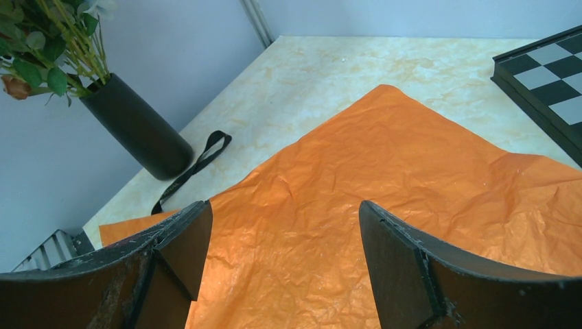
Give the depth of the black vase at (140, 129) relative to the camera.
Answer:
Looks like 53.6 cm.
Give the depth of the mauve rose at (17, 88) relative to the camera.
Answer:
Looks like 44.3 cm.
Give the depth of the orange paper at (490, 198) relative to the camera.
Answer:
Looks like 33.1 cm.
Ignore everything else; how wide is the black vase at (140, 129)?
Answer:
Close to 8.5 cm.
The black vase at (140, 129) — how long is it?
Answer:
Maybe 20.9 cm.
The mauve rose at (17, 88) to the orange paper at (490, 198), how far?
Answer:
Roughly 66.5 cm in a straight line.
